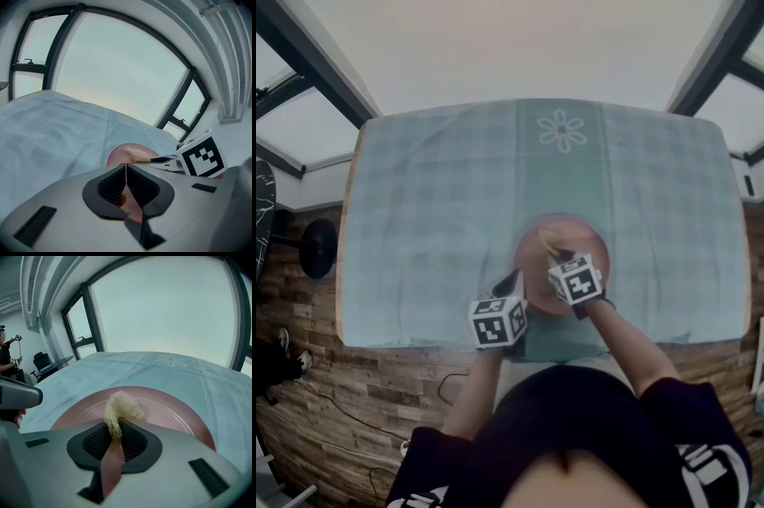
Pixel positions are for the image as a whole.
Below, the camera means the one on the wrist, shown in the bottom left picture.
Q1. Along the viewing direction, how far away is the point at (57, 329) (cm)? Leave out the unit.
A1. 93.2

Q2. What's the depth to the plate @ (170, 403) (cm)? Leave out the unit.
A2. 12.8

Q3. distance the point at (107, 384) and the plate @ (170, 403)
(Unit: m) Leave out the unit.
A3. 0.181

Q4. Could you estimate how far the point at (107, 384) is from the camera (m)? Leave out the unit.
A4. 0.234

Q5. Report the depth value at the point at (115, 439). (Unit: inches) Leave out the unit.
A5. 3.7

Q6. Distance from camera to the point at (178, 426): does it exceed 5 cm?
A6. Yes

